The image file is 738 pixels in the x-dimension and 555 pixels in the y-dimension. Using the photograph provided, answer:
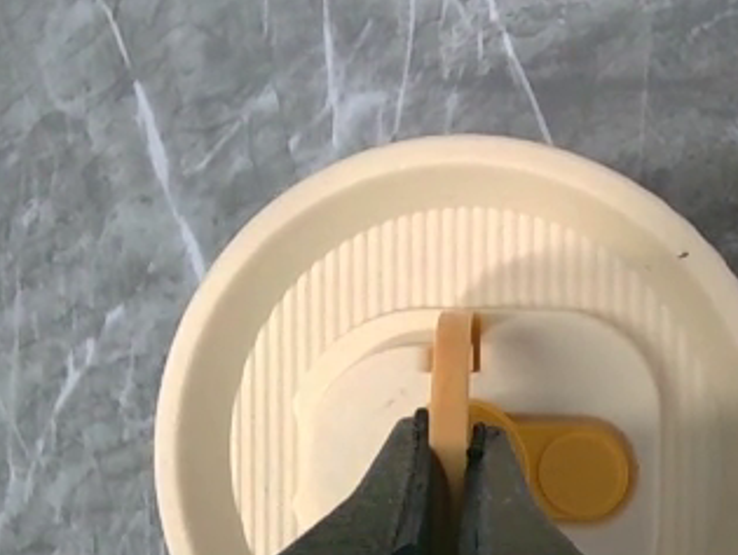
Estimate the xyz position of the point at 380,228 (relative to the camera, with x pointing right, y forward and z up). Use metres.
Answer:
(0.003, 0.173, 0.009)

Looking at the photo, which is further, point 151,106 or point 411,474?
point 151,106

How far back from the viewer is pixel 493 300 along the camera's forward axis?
163mm

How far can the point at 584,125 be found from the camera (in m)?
0.22

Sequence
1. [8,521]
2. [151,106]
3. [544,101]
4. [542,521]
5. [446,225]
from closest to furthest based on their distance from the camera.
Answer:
[542,521] → [446,225] → [544,101] → [151,106] → [8,521]

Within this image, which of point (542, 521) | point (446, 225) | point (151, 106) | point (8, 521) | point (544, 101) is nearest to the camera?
point (542, 521)

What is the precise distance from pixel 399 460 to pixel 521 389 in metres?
0.04

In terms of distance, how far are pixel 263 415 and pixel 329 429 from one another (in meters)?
0.01

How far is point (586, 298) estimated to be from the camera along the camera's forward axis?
0.16 m

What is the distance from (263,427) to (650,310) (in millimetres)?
79

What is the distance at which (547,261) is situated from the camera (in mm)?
159

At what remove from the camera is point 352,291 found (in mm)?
175

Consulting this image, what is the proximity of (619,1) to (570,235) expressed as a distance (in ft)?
0.30

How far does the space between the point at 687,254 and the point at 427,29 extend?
4.77 inches

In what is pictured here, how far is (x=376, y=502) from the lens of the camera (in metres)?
0.11

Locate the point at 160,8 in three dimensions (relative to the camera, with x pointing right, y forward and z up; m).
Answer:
(-0.059, 0.282, 0.078)

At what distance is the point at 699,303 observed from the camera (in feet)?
0.48

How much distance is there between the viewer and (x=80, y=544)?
0.961ft

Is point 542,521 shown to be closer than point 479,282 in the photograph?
Yes

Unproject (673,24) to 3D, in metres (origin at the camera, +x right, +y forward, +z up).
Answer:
(0.073, 0.215, 0.061)

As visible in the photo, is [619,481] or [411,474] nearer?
[411,474]

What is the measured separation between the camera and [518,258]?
16.1cm

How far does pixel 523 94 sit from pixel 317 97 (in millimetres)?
59
